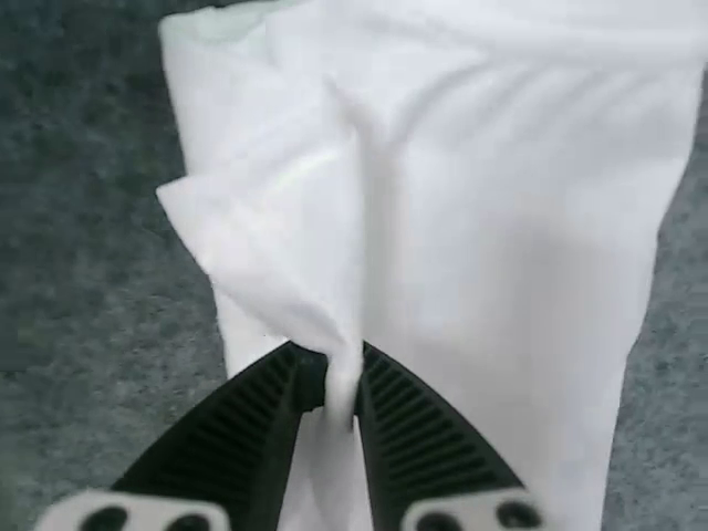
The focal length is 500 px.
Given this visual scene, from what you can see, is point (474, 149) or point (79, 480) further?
point (79, 480)

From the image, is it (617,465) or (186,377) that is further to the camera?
(617,465)

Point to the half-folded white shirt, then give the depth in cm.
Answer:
(475, 220), 14.2 cm

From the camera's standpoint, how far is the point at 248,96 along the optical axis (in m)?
0.120

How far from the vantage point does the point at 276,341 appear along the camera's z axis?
0.137 m

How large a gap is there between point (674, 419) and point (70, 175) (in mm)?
213

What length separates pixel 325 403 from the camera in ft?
0.403

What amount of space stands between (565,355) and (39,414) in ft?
0.536

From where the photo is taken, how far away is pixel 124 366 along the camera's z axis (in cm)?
14.8

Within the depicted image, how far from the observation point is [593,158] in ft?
0.462

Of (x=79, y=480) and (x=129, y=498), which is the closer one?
(x=129, y=498)

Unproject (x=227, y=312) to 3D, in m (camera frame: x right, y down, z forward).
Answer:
(-0.038, 0.013, 0.138)

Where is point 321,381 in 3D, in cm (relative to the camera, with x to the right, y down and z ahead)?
(-1.0, 2.8, 12.0)

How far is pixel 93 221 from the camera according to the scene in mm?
133

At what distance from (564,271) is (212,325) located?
0.106m

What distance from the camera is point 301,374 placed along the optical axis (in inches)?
4.51

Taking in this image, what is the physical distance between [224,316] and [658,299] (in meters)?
0.138

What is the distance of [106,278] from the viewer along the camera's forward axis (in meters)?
0.139
